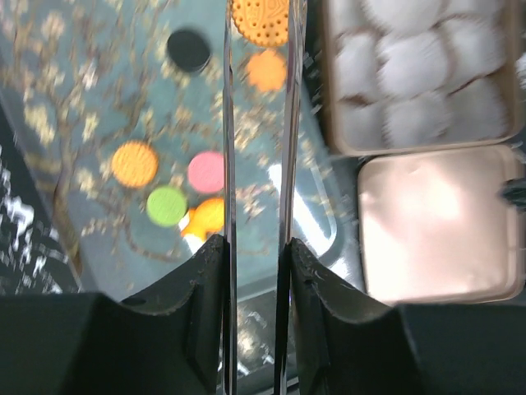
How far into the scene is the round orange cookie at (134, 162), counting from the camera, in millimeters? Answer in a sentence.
The round orange cookie at (134, 162) appears at a camera distance of 345 mm.
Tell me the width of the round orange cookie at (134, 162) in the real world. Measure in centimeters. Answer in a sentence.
A gripper closing on the round orange cookie at (134, 162) needs an opening of about 4.8 cm.
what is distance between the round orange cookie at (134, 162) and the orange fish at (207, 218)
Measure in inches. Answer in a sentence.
Measured in 3D, the distance from the round orange cookie at (134, 162) to the orange fish at (207, 218) is 3.9 in.
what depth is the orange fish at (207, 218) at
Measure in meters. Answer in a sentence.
Relative to the camera, the orange fish at (207, 218) sits at a depth of 0.348 m.
